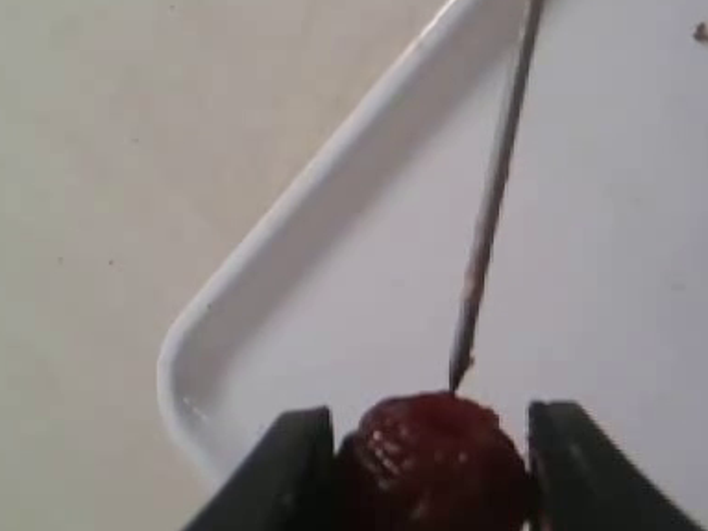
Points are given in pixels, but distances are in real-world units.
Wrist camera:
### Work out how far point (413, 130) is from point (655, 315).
83mm

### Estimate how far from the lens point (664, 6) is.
222mm

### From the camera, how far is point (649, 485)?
93mm

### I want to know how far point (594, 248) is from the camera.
238mm

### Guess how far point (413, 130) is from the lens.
253mm

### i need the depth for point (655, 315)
234mm

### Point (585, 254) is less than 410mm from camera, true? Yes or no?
yes

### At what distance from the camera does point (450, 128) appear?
249mm

